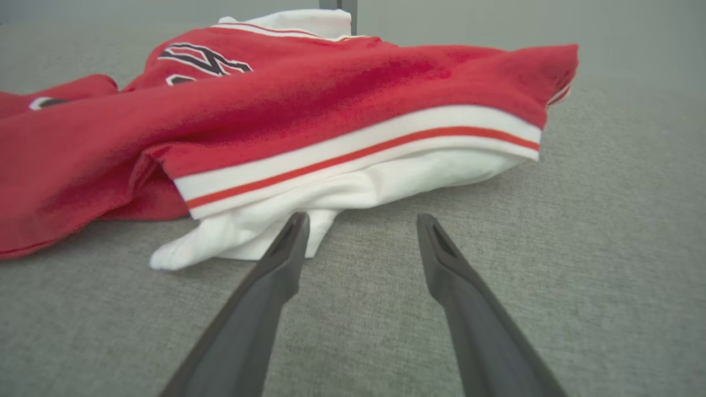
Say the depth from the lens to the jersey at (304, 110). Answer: 11.4 cm
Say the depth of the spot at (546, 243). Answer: 12.6 cm
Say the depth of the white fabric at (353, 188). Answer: 11.5 cm
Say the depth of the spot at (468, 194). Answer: 14.3 cm
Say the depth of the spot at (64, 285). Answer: 11.1 cm
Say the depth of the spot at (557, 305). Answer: 10.9 cm
